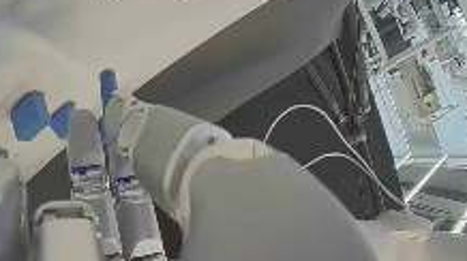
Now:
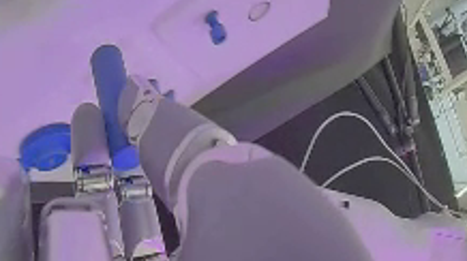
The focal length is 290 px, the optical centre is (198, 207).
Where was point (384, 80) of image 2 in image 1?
[331, 66]
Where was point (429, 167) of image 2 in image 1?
[377, 154]
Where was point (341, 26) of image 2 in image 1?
[294, 9]
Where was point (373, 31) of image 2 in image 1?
[330, 13]
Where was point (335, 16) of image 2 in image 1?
out of view
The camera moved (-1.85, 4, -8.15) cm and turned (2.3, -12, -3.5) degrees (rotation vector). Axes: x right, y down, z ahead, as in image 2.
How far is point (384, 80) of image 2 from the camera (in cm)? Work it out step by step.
In image 1: (331, 66)
Lens distortion: too large to triangulate
Estimated depth ≈ 66.3 cm
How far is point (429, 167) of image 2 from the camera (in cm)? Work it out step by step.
In image 1: (377, 154)
Lens distortion: too large to triangulate
Estimated depth ≈ 109.3 cm
